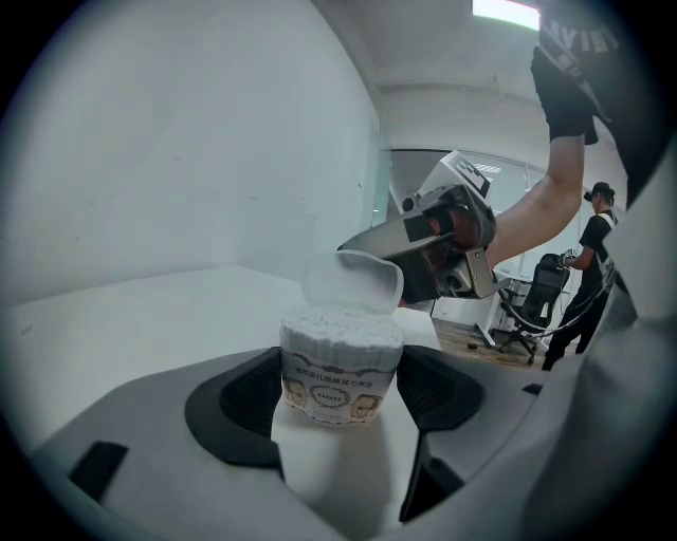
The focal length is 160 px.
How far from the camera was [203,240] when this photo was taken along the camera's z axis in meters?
0.39

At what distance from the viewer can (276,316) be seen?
9.39 inches

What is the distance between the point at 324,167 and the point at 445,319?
2748 millimetres

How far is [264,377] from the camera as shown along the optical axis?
6.3 cm

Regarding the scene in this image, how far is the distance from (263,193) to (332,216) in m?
0.56

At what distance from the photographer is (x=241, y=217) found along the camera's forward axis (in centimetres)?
49.2

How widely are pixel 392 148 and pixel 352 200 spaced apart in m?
1.44

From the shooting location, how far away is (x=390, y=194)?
219.6 centimetres

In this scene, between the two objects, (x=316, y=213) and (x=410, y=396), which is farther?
(x=316, y=213)

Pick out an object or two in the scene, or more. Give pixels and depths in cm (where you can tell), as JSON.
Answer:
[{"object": "office chair", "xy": [534, 306]}, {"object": "translucent lid", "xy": [352, 279], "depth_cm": 12.4}, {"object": "person", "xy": [592, 254]}]

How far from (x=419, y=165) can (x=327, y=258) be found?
252.4 cm

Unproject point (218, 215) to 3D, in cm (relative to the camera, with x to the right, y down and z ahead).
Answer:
(-38.1, -17.3, 41.4)

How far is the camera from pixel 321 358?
0.07 m

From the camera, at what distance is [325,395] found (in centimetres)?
7.0

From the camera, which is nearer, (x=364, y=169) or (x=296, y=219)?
(x=296, y=219)

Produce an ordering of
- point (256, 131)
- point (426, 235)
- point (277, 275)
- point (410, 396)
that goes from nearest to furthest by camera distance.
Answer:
1. point (410, 396)
2. point (426, 235)
3. point (256, 131)
4. point (277, 275)

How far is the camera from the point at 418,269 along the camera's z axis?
0.16 metres

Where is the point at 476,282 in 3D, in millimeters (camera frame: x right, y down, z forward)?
(127, 12, 122)
